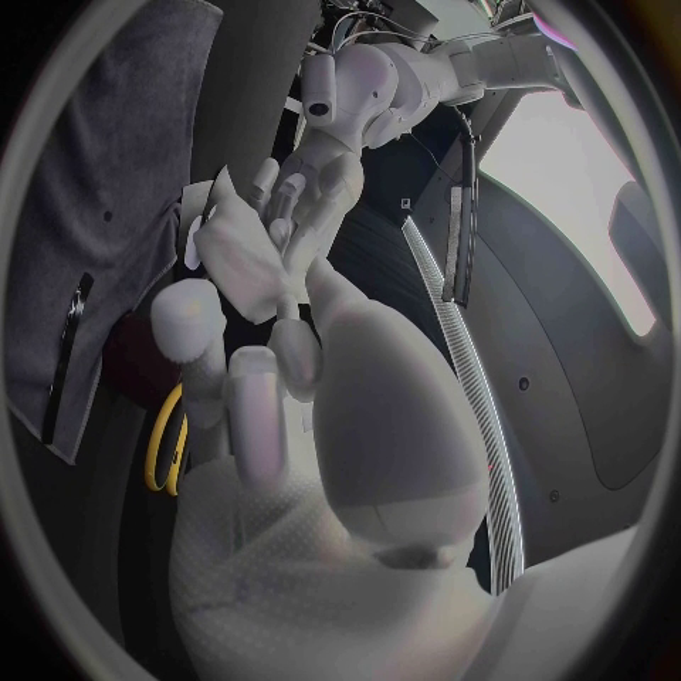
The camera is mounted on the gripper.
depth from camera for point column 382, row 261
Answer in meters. Looks like 1.551 m.
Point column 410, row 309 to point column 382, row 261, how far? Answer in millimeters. Approximately 422 mm.
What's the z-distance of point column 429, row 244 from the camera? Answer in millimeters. It's about 1760 mm away.
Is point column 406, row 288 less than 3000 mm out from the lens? Yep.
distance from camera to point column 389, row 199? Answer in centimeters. I'd estimate 203.9 cm.
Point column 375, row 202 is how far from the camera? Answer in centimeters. 206.6 cm from the camera.
